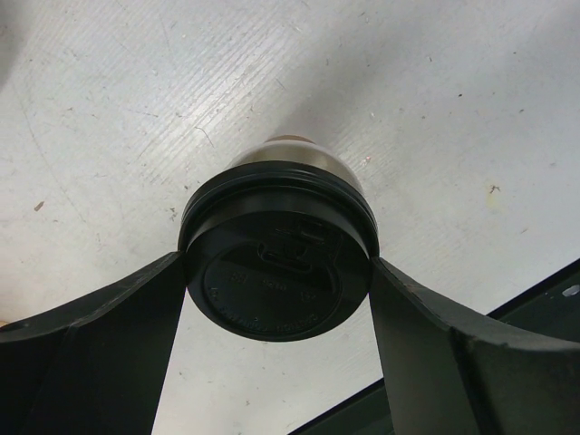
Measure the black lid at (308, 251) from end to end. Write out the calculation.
Real size ≈ 7.5 cm
Edges: (187, 251), (377, 251)
Apparent size = 377 - 187 = 190 px
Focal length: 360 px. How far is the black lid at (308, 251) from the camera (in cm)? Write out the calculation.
Distance from the camera = focal length * real size / apparent size = 360 * 7.5 / 190 = 14.2 cm
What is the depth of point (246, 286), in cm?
14.6
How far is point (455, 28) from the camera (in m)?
0.240
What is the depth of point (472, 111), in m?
0.262
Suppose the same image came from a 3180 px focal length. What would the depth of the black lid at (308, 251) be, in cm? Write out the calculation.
Distance from the camera = focal length * real size / apparent size = 3180 * 7.5 / 190 = 125.5 cm
